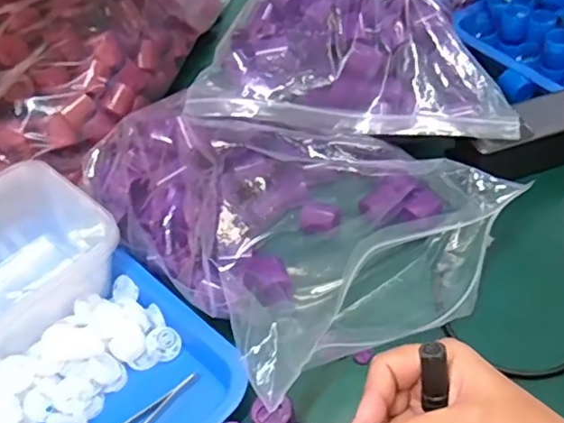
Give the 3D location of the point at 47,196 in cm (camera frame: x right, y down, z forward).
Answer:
(-20.5, -1.3, 55.0)

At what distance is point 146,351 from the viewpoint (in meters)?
0.469

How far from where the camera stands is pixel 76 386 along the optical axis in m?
0.454

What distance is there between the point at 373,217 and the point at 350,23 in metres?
0.181

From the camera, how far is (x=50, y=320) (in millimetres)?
485

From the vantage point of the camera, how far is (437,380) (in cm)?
30.3

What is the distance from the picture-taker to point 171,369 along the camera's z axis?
0.470m

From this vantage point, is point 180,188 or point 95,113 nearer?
point 180,188

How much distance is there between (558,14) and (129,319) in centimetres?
54.2

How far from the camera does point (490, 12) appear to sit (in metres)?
0.686

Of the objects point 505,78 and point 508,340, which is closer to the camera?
point 508,340

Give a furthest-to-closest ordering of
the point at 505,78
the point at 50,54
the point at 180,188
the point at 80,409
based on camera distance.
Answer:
1. the point at 505,78
2. the point at 50,54
3. the point at 180,188
4. the point at 80,409

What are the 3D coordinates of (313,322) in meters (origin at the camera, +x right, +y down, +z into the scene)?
(0.025, 0.087, 0.470)

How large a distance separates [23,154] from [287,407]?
0.345 meters

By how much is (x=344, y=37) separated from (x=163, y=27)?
0.767 feet

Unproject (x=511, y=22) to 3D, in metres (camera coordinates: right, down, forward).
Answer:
(0.261, -0.215, 0.667)

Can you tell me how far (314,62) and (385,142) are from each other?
9.5cm

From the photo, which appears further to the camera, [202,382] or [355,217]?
[355,217]

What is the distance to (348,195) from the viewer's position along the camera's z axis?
1.792 ft

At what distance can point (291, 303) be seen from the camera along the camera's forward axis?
0.484 meters

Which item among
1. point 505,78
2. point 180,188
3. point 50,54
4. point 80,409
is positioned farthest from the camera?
point 505,78

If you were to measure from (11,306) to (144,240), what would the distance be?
4.91 inches

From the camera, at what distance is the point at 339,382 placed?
0.471 meters
